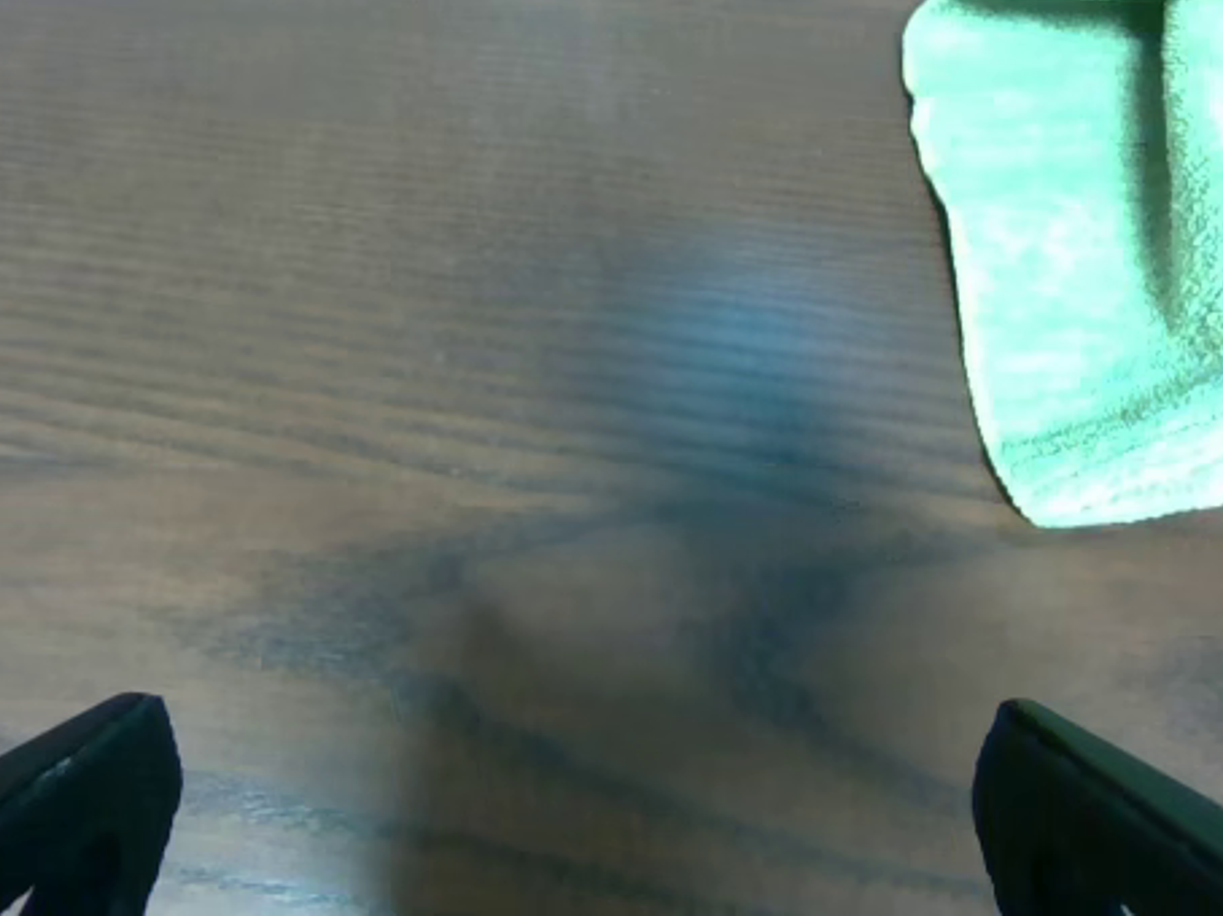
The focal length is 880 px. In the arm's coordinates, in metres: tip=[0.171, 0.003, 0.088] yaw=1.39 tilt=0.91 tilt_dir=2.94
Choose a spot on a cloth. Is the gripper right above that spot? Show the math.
Cloth: at (1170, 92)
Spot straight below the gripper: (547, 796)
Gap right in the image ~ 0.183 m
Gap up in the image ~ 0.198 m
Image right, in the arm's axes = (cos(yaw), sin(yaw)) = (cos(1.39), sin(1.39)) = (0.180, 0.984)
Image up, in the arm's axes = (-sin(yaw), cos(yaw)) = (-0.984, 0.180)
Move = gap right * image right + gap up * image up = 0.183 * (0.180, 0.984) + 0.198 * (-0.984, 0.180) = (-0.162, 0.216) m
Goal = tip + move = (0.171, 0.003) + (-0.162, 0.216) = (0.009, 0.219) m
Distance to move = sqrt((-0.162)**2 + 0.216**2) = 0.270 m
Lined up (within 0.02 m)? 0.270 >= 0.02, so no
